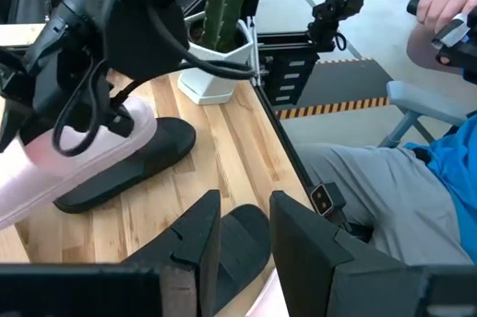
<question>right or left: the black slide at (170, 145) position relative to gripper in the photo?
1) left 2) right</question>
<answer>1)</answer>
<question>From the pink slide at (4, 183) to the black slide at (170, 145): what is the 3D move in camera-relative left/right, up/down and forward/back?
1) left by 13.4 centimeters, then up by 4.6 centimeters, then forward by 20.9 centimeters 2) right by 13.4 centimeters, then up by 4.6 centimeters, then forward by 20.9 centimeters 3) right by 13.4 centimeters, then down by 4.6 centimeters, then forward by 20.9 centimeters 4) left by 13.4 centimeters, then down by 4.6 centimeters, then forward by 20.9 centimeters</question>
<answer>2)</answer>
